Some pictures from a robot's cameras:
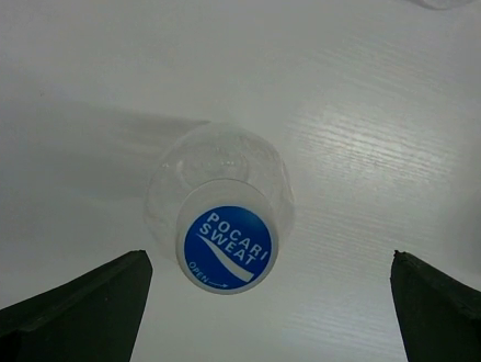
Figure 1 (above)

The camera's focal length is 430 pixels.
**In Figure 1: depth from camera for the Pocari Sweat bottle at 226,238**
Estimated at 0.118 m.

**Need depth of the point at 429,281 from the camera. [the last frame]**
Roughly 0.104 m from the viewpoint.

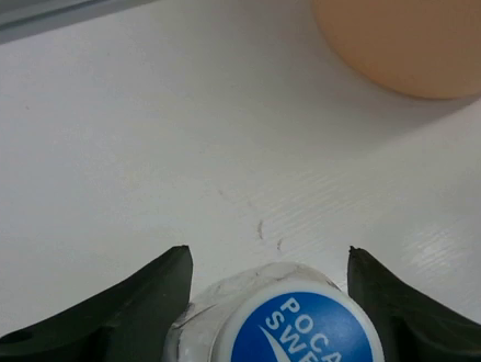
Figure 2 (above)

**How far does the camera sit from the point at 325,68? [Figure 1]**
Its depth is about 0.329 m.

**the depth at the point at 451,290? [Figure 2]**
Close to 0.286 m.

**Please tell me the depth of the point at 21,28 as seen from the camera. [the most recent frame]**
About 0.367 m from the camera.

